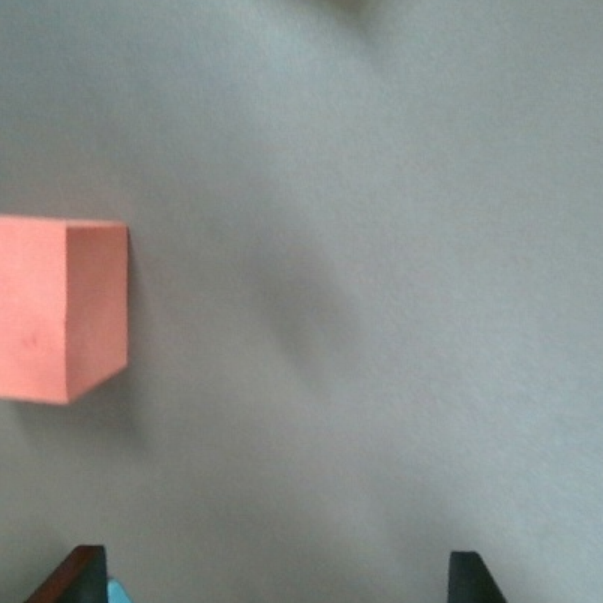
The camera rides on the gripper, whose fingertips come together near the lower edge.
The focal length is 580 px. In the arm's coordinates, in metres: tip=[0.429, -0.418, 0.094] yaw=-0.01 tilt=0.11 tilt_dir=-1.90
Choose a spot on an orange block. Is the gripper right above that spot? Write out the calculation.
Orange block: at (9, 306)
Spot straight below the gripper: (300, 456)
Offset right in the picture ≈ -0.094 m
Offset up in the picture ≈ 0.075 m
Picture right, in the arm's axes = (cos(yaw), sin(yaw)) = (cos(-0.01), sin(-0.01)) = (1.000, -0.010)
Picture up, in the arm's axes = (-sin(yaw), cos(yaw)) = (0.010, 1.000)
Move = offset right × picture right + offset up × picture up = -0.094 × (1.000, -0.010) + 0.075 × (0.010, 1.000) = (-0.093, 0.076) m
Target = tip + move = (0.429, -0.418) + (-0.093, 0.076) = (0.336, -0.342) m
Length of the move = √((-0.093)² + 0.076²) = 0.120 m
Lined up (within 0.02 m)? 0.120 ≥ 0.02, so no
